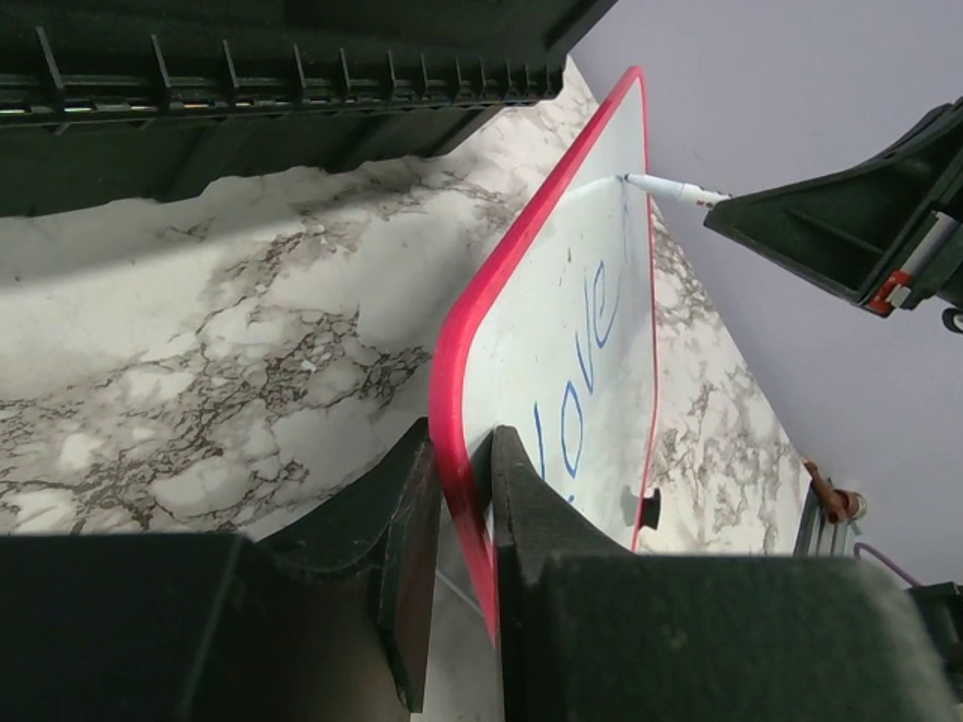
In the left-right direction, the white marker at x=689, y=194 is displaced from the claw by 113 millimeters right.
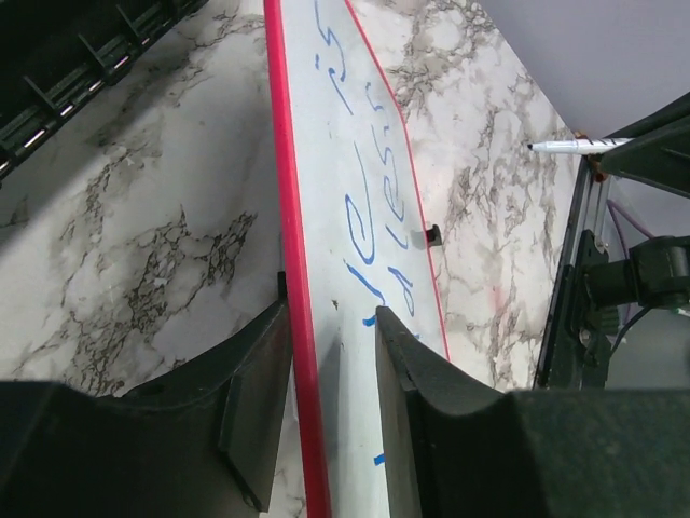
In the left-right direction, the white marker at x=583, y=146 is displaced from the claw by 164 millimeters right.
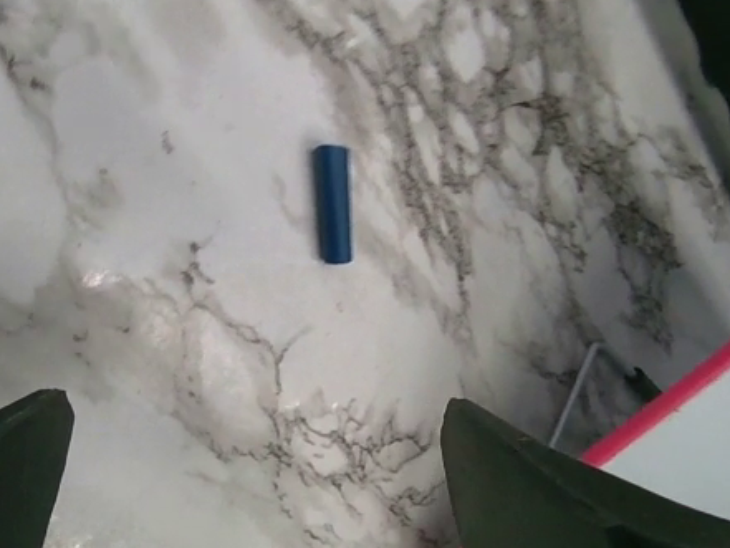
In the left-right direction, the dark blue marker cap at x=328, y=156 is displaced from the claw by 25 millimeters right.
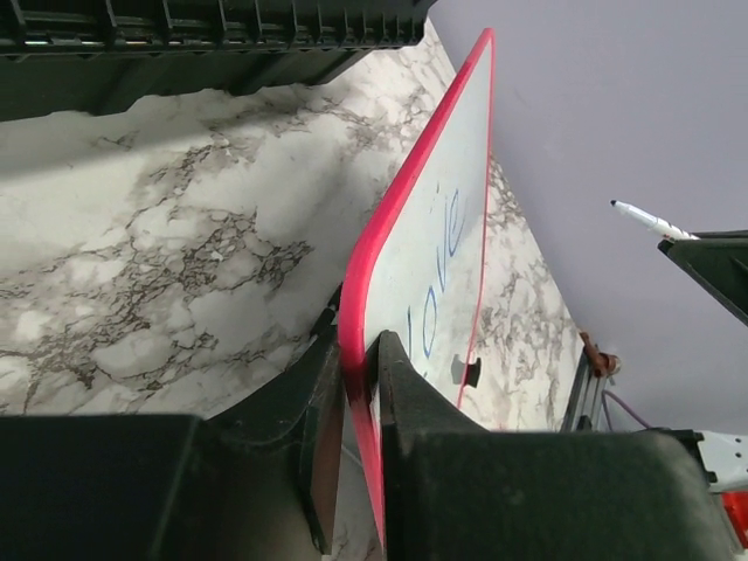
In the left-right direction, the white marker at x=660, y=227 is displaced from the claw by 194 millimeters right.
